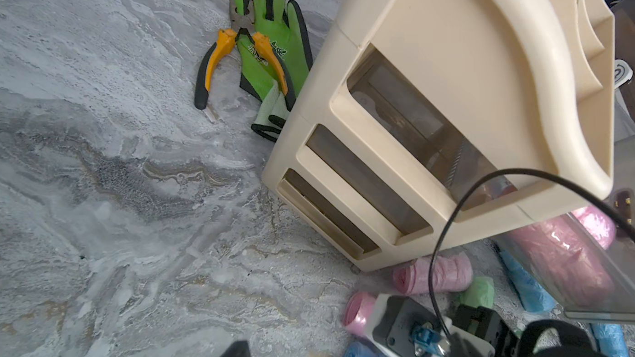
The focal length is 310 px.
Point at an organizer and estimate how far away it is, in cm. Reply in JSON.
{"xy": [458, 83], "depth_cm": 15.2}
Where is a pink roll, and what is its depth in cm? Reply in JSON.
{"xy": [361, 305], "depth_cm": 31.5}
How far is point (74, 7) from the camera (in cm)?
31.0
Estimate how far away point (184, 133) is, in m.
0.316
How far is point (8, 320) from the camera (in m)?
0.216
